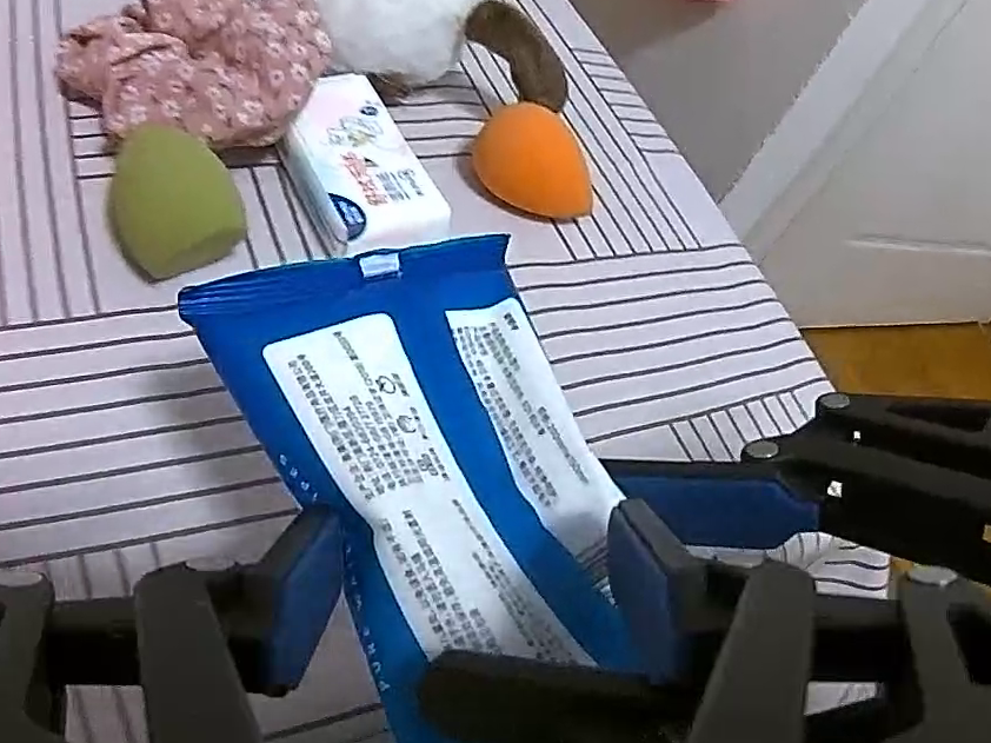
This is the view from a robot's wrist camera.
how far and which way, in camera directions (left/right, up/down, forward/back), is the pink flowery cloth at column 195, row 55 from the orange sponge at column 529, row 157?
[a] 12.2 centimetres right, then 3.4 centimetres up, then 3.2 centimetres back
[b] 12.2 centimetres left, then 3.4 centimetres up, then 3.2 centimetres back
[c] 12.2 centimetres right, then 3.4 centimetres down, then 3.2 centimetres back
[d] 12.2 centimetres left, then 3.4 centimetres down, then 3.2 centimetres back
Answer: [b]
Is the orange sponge less than 9.6 centimetres wide?
[a] Yes
[b] No
Answer: [a]
right or left: where does the pink flowery cloth at column 195, row 55 have to go to get to the blue wipes pack?
[a] right
[b] left
Answer: [a]
